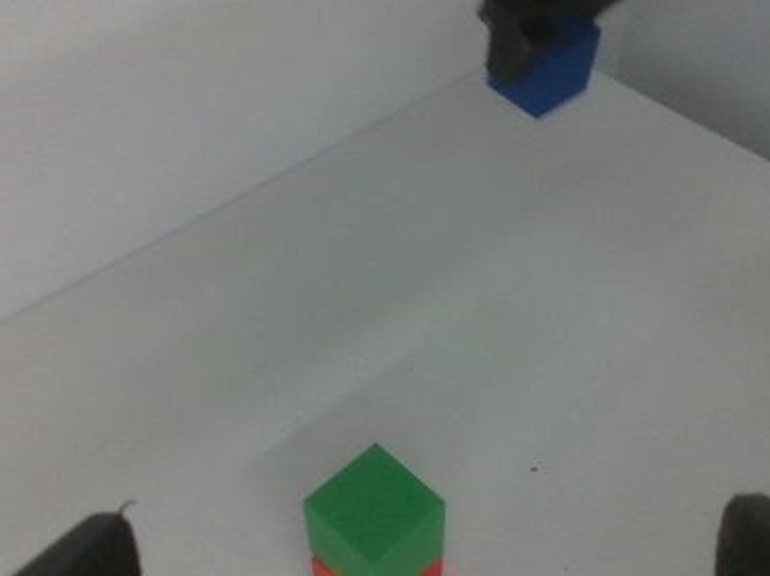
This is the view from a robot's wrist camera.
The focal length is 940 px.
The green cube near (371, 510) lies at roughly 461 millimeters from the camera.
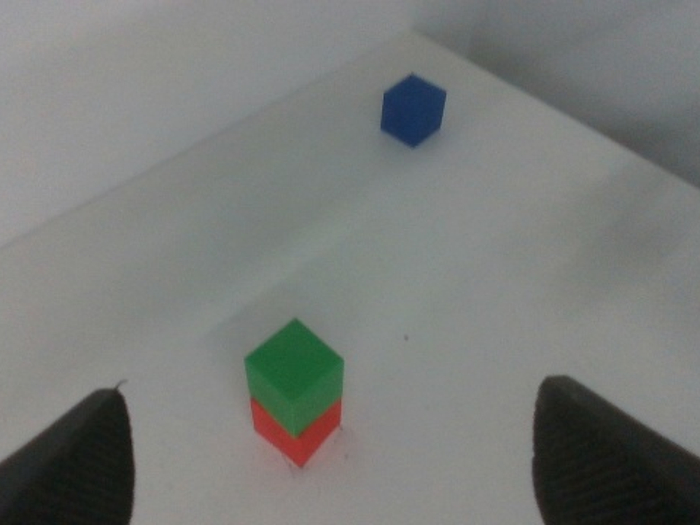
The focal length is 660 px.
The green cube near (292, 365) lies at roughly 459 millimeters from the camera.
